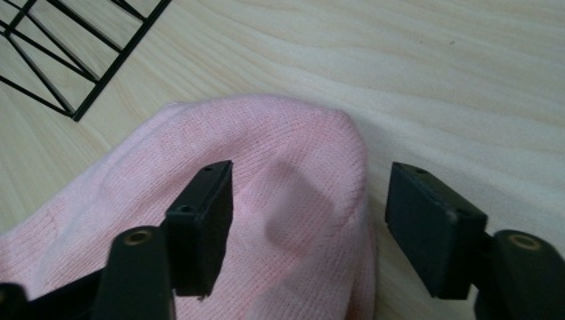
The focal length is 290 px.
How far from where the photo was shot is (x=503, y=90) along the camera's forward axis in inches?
4.94

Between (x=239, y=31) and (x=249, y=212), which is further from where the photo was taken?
(x=239, y=31)

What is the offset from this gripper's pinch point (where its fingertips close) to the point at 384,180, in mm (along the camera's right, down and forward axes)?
(38, 3, 21)

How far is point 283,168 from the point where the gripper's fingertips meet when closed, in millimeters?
12

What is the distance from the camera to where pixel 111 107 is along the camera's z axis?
0.22 meters

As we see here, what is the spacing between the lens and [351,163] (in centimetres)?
9.9

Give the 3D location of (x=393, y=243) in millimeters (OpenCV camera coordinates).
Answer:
(48, 36, 125)

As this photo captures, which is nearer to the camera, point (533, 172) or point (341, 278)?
point (341, 278)

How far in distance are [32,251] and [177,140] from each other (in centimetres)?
12.9

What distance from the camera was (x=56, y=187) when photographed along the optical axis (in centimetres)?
21.3

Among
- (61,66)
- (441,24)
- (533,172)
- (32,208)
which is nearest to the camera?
(533,172)

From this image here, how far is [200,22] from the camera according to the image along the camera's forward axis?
208 mm

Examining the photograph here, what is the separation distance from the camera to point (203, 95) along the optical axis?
18.7 centimetres

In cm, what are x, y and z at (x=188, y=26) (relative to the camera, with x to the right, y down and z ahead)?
(-6.9, -9.8, 21.1)

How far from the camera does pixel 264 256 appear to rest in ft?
0.34

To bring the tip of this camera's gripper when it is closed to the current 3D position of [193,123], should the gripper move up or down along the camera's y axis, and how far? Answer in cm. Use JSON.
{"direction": "up", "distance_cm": 2.5}

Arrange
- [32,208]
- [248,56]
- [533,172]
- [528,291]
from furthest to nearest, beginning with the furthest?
[32,208], [248,56], [533,172], [528,291]

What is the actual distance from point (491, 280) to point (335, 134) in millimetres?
64

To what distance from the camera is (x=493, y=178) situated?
0.12 m

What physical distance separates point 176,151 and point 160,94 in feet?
0.27

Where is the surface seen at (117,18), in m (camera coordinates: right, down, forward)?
(-0.142, -0.122, 0.248)

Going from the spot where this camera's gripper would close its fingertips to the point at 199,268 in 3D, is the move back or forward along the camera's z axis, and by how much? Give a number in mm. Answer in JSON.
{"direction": "back", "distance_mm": 44}

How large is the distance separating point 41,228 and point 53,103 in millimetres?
119

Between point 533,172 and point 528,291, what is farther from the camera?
point 533,172

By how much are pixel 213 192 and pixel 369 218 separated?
0.260 ft

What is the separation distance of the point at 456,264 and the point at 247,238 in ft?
0.24

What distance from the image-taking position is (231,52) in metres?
0.19
